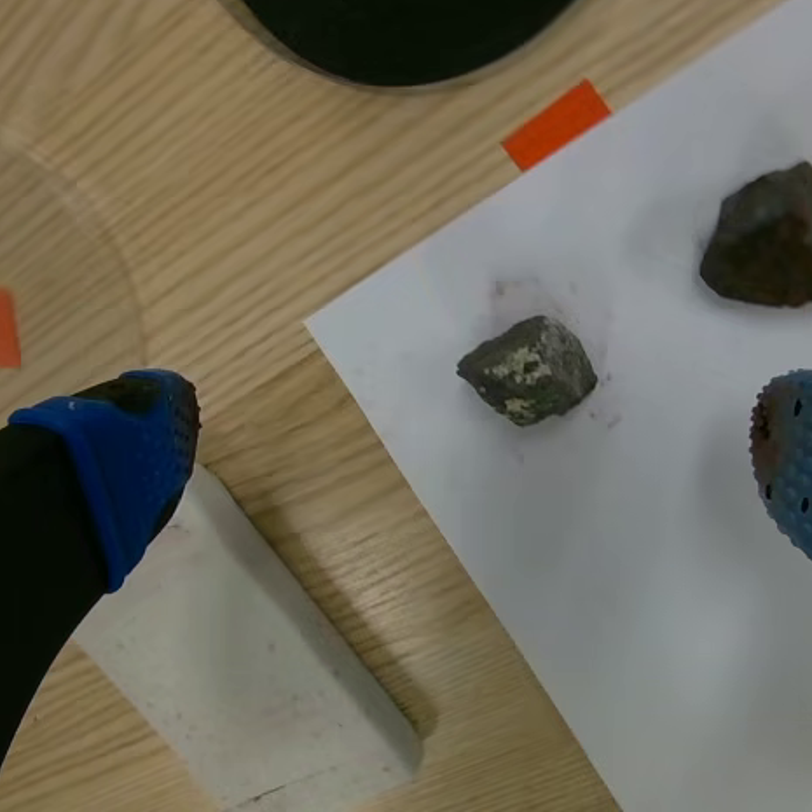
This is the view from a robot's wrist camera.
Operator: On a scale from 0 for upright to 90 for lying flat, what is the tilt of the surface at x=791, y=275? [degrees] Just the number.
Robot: 44
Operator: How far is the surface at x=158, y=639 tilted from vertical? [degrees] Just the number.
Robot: 89
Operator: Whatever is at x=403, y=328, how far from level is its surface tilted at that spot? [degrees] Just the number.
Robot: 0
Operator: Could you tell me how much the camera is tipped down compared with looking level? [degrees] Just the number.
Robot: 68
